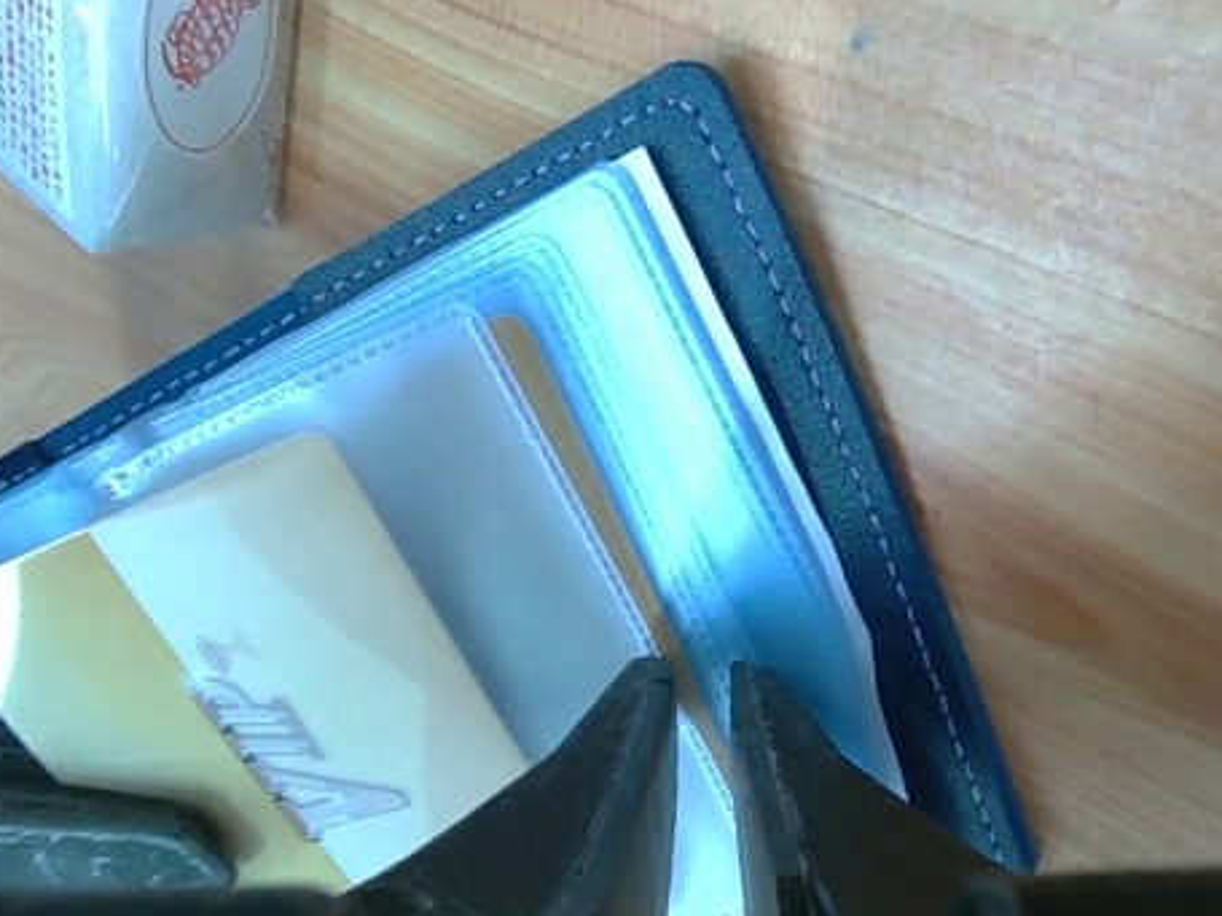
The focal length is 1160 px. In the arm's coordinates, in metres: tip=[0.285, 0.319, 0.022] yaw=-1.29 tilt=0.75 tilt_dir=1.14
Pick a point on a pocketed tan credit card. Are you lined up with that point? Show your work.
Pocketed tan credit card: pixel (208, 654)
Going straight down, the gripper lands at: (725, 651)
Offset right in the image ≈ -0.040 m
Offset up in the image ≈ 0.010 m
Image right, in the arm's axes = (cos(yaw), sin(yaw)) = (cos(-1.29), sin(-1.29)) = (0.277, -0.961)
Image up, in the arm's axes = (-sin(yaw), cos(yaw)) = (0.961, 0.277)
Move = offset right * image right + offset up * image up = -0.040 * (0.277, -0.961) + 0.010 * (0.961, 0.277) = (-0.001, 0.041) m
New position = tip + move = (0.285, 0.319) + (-0.001, 0.041) = (0.284, 0.360) m
Length of the move = sqrt((-0.001)^2 + 0.041^2) = 0.041 m
Lined up (within 0.02 m)? 0.041 >= 0.02, so no
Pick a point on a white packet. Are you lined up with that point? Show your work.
White packet: pixel (81, 28)
Going straight down, the gripper lands at: (725, 651)
Offset right in the image ≈ -0.075 m
Offset up in the image ≈ 0.080 m
Image right, in the arm's axes = (cos(yaw), sin(yaw)) = (cos(-1.29), sin(-1.29)) = (0.277, -0.961)
Image up, in the arm's axes = (-sin(yaw), cos(yaw)) = (0.961, 0.277)
Move = offset right * image right + offset up * image up = -0.075 * (0.277, -0.961) + 0.080 * (0.961, 0.277) = (0.056, 0.094) m
New position = tip + move = (0.285, 0.319) + (0.056, 0.094) = (0.341, 0.413) m
Length of the move = sqrt(0.056^2 + 0.094^2) = 0.109 m
Lined up (within 0.02 m)? 0.109 >= 0.02, so no
